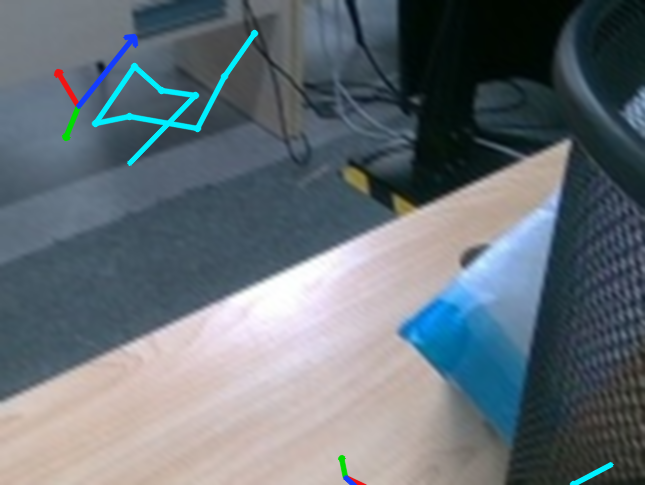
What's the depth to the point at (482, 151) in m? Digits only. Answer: 1.80
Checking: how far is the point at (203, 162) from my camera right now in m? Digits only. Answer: 1.80
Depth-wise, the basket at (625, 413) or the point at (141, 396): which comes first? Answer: basket at (625, 413)
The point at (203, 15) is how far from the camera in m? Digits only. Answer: 1.59
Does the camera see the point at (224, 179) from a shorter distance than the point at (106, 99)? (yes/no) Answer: Yes.
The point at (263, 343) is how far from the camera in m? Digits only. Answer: 0.48
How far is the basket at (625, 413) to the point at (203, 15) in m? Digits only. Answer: 1.53
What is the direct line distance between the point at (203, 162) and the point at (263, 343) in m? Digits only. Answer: 1.36
